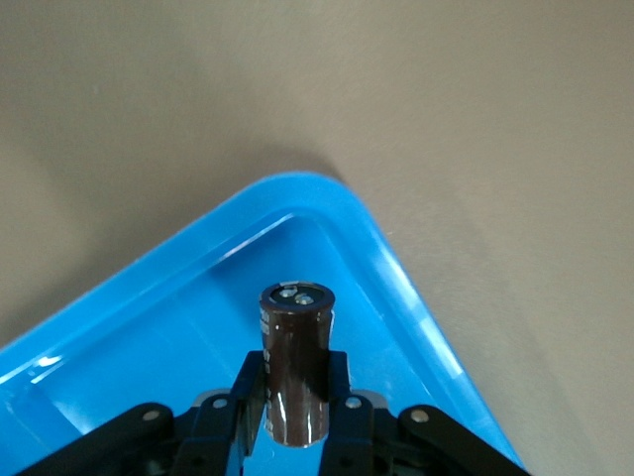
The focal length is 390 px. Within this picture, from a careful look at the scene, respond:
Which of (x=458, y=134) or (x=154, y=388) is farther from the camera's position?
(x=154, y=388)

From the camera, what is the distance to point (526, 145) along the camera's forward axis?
186mm

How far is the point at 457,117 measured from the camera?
0.183 metres

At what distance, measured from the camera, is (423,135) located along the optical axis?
0.607ft

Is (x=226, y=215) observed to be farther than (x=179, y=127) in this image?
No

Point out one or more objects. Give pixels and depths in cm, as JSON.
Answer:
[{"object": "electrolytic capacitor", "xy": [295, 362], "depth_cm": 14.2}]

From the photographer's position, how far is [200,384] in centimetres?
21.7

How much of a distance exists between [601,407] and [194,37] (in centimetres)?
30.0

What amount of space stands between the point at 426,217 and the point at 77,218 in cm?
18.0

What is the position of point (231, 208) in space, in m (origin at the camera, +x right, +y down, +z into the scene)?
(-0.037, -0.014, 0.158)

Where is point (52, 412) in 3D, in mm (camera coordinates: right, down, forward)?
(-157, 99, 223)

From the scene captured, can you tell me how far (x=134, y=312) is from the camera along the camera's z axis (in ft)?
0.672

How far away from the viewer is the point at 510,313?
0.211 m

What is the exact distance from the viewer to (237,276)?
7.83 inches

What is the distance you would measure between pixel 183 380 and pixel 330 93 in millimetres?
173

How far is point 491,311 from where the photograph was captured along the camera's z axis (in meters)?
0.210

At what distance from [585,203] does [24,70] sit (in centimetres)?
28.0

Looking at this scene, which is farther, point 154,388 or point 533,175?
point 154,388
